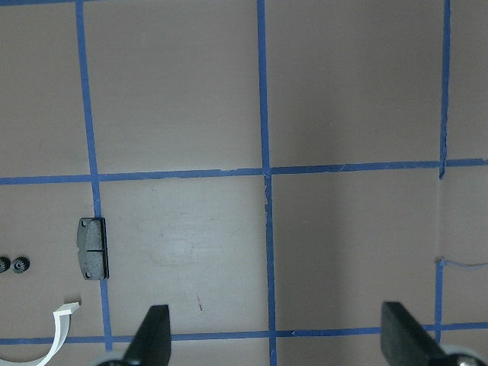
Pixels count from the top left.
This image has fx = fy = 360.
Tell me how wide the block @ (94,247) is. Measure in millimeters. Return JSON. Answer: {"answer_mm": 43}
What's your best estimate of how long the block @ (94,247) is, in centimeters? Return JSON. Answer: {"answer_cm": 9.2}
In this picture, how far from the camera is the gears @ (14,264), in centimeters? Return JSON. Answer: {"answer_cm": 50.6}
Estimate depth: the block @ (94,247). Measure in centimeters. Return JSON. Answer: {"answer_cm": 50.3}
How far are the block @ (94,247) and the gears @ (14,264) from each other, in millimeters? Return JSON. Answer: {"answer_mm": 119}
